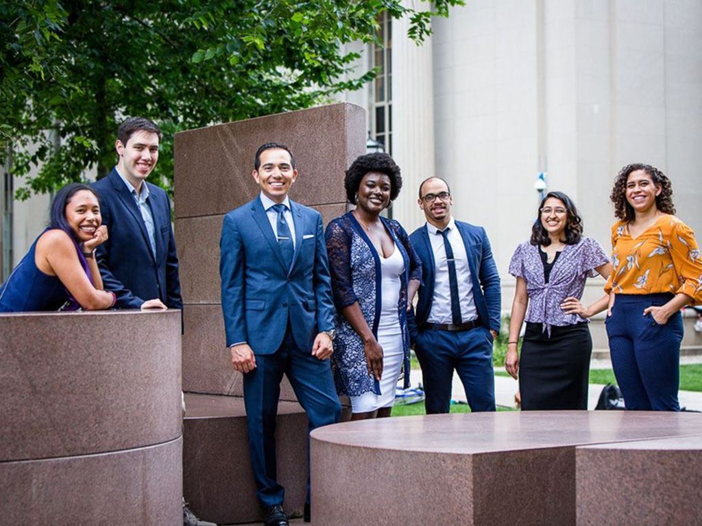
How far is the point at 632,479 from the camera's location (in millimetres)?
3721

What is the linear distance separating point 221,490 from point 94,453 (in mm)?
1769

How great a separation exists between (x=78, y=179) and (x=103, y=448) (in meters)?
12.3

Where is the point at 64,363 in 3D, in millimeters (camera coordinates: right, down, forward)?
(-1316, 461, 4469)

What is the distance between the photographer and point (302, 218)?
232 inches

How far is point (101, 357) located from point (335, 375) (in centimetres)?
196

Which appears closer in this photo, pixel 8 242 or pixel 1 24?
pixel 1 24

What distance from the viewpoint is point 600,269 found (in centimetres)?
690

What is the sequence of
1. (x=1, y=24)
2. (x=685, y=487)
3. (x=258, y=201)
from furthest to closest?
(x=1, y=24), (x=258, y=201), (x=685, y=487)

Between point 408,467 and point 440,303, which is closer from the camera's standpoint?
point 408,467

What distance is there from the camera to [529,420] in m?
5.07

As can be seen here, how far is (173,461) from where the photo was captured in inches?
197

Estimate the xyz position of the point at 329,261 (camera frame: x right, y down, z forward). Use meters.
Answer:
(-0.13, -0.01, 6.09)

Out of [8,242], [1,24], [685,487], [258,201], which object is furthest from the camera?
[8,242]

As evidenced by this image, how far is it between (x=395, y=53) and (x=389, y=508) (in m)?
24.7

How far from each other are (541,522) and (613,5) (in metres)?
22.3

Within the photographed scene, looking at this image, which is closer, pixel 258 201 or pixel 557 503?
pixel 557 503

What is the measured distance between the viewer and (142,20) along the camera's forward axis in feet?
43.9

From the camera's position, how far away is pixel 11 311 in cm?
489

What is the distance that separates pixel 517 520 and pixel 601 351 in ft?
63.1

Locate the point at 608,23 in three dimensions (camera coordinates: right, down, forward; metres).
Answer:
(6.39, -5.95, 24.19)

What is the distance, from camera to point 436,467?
3855mm

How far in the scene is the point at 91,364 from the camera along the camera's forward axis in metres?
4.54
